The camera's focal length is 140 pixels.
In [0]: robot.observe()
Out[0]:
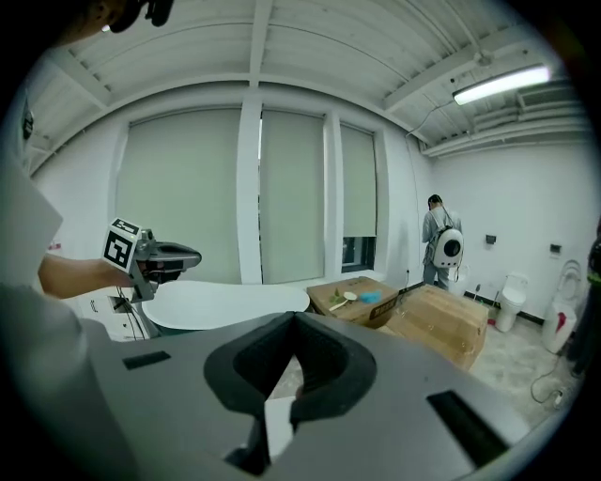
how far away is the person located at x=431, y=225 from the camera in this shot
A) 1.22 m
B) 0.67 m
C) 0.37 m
A
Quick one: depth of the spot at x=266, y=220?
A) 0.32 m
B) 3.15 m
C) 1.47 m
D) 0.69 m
C
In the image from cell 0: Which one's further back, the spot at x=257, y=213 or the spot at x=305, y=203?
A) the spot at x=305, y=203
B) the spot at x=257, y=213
A
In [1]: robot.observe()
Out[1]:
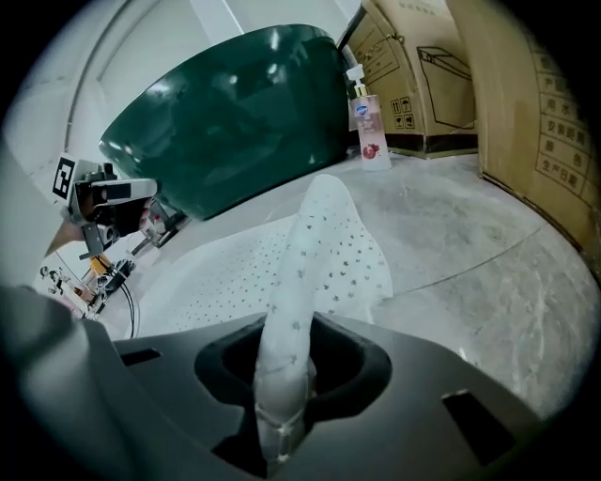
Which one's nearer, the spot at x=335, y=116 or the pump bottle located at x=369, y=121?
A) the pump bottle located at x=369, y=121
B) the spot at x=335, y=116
A
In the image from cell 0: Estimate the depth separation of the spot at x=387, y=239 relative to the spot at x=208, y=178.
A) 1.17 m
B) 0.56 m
B
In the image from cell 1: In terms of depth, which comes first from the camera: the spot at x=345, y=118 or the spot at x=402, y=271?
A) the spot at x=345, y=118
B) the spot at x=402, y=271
B
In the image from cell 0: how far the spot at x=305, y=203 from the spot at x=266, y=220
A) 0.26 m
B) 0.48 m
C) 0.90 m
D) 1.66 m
B
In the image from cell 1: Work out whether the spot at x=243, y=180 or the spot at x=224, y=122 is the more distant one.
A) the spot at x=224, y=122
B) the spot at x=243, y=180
B
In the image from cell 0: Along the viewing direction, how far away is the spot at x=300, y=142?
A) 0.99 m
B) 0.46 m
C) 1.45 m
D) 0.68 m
C
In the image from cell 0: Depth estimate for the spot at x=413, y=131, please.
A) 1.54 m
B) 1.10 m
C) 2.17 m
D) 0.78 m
A
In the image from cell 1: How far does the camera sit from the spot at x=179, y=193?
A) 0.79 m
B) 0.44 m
B
